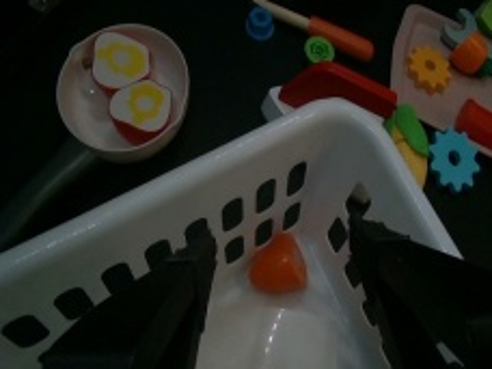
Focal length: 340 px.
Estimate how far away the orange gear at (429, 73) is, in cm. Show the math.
Physical span ≈ 5.1 cm
Edge pixels: (429, 46), (429, 91)
Span in the image = 91 − 46 = 45 px
Depth = focal length × physical span / span in the image = 340 × 5.1 / 45 = 38.5 cm
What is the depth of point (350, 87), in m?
0.290
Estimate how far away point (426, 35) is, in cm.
43.0
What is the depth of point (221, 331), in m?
0.262
